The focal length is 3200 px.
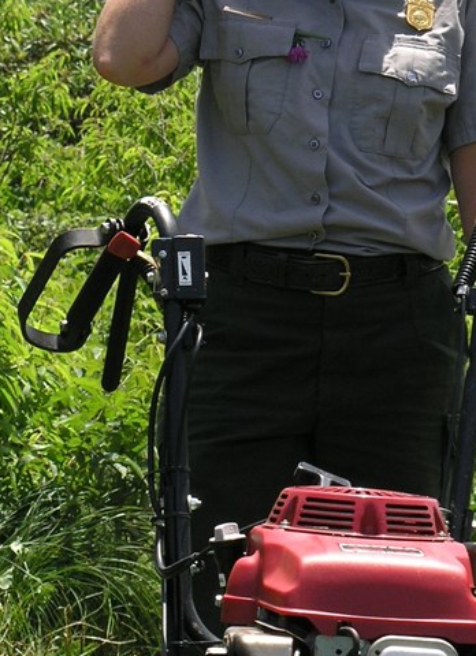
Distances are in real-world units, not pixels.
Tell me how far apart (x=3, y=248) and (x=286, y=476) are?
3.95 meters

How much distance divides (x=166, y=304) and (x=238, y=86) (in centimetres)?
79

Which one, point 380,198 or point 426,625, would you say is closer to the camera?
point 426,625

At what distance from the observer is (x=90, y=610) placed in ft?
28.6

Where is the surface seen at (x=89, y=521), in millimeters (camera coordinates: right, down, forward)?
(-419, 547, 9063)

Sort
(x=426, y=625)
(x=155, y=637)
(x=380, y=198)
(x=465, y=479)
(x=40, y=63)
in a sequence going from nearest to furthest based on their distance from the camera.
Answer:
(x=426, y=625)
(x=465, y=479)
(x=380, y=198)
(x=155, y=637)
(x=40, y=63)

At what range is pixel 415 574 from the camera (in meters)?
3.81

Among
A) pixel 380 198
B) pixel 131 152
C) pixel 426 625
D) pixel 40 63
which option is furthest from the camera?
pixel 40 63

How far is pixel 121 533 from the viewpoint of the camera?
9.06 m

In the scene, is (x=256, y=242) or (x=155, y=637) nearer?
(x=256, y=242)

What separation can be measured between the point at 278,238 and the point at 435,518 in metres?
1.30

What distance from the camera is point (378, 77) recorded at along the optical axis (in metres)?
5.39

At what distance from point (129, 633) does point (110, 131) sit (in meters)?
3.97

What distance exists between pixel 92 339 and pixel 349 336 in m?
5.05

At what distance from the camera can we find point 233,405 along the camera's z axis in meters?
5.35

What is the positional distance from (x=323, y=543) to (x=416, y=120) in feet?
5.37

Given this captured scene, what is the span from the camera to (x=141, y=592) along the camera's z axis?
28.6 ft

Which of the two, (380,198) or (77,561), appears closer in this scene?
(380,198)

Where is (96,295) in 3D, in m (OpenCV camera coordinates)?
(-0.23, -0.05, 5.13)

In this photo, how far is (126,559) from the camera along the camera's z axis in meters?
8.91

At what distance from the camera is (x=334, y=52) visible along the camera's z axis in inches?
216

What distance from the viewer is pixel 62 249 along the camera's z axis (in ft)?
16.3

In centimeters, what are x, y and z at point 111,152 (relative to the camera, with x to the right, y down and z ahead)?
(-48, -67, 1213)
